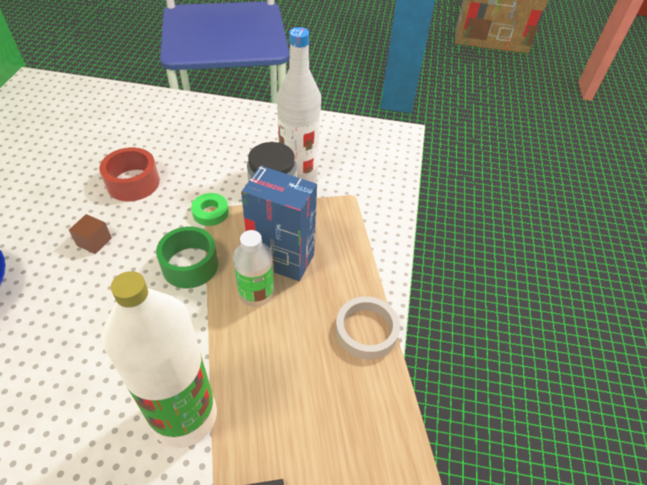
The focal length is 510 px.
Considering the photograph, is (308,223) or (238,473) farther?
(308,223)

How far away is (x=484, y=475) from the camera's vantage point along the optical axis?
135.4cm

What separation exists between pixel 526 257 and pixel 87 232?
1491mm

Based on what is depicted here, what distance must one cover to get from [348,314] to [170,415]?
31.8 centimetres

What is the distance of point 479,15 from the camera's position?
103.88 inches

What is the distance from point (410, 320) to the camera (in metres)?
1.650

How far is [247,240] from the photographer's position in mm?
735

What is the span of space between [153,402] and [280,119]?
0.521 metres

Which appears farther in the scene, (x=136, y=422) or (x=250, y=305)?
(x=250, y=305)

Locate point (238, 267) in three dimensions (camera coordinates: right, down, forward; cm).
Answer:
(-12.5, 3.7, 75.7)

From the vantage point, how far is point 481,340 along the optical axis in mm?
1613

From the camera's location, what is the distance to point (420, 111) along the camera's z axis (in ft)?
7.791

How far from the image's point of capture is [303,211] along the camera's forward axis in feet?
2.435

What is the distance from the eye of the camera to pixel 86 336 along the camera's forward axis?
2.552ft

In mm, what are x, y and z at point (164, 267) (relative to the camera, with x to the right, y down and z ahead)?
(-251, 40, 812)

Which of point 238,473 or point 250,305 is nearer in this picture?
point 238,473

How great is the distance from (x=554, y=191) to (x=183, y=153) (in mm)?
1582

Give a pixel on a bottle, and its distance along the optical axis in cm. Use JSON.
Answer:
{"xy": [159, 360], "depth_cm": 50.4}
